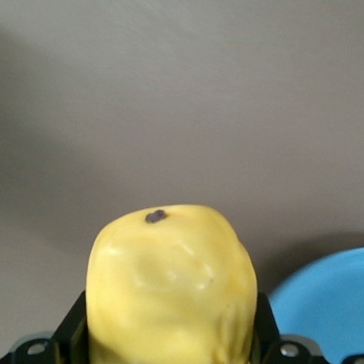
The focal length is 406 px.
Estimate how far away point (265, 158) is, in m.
0.31
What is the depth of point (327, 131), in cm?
30.2
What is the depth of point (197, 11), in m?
0.31
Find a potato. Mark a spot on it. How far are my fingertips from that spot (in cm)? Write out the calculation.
Where the fingertips would meet: at (176, 312), depth ≈ 16.4 cm
Potato: at (171, 309), depth ≈ 11.5 cm
Forward = object depth - fingertip depth = 11.5 - 16.4 = -4.9 cm
Right of the fingertips ≈ 0.2 cm
Down from the fingertips ≈ -1.8 cm
Straight-line distance = √(forward² + right² + down²) = √((-4.9)² + 0.2² + (-1.8)²) = 5.2 cm
